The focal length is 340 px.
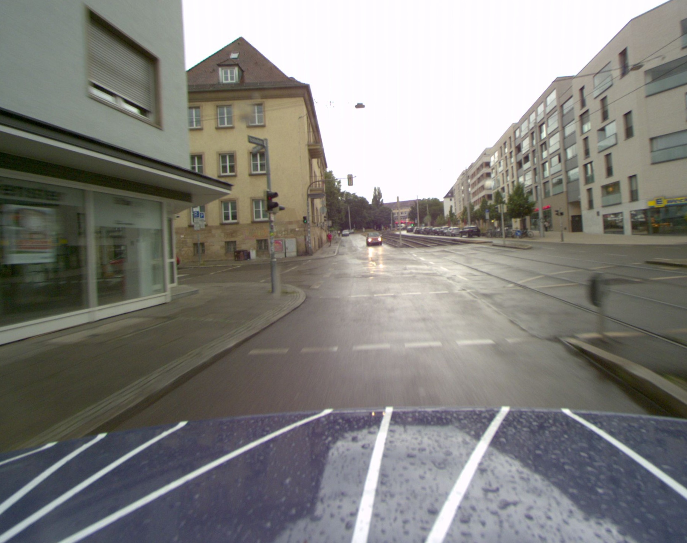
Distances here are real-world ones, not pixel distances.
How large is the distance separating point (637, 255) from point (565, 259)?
8.15ft

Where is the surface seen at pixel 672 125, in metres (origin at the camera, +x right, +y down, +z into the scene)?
(26.34, -11.55, 23.08)

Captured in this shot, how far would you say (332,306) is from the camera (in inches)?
332

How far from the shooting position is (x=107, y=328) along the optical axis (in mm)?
6918

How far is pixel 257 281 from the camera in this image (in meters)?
15.0

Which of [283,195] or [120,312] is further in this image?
[283,195]

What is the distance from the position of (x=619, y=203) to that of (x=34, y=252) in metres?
39.4

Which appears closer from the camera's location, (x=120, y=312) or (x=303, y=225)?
(x=120, y=312)

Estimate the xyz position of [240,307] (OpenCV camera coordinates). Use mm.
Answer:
(-2310, 777, 8541)

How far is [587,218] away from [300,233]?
32.3 meters

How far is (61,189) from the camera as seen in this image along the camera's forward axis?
20.3 ft

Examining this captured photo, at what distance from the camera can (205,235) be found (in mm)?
28435

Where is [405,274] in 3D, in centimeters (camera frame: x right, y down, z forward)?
(219, 7, 1162)

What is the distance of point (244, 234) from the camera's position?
2814cm

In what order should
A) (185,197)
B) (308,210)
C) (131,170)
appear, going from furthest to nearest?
(308,210), (185,197), (131,170)

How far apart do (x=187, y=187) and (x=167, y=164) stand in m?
1.32

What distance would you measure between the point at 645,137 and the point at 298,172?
29.2m

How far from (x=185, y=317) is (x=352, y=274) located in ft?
26.2

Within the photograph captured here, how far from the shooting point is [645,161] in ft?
82.3

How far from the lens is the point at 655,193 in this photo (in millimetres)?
24743

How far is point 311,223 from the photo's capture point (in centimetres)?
2811

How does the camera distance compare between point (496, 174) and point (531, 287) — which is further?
point (496, 174)

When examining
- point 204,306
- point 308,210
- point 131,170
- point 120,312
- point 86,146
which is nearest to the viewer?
point 86,146
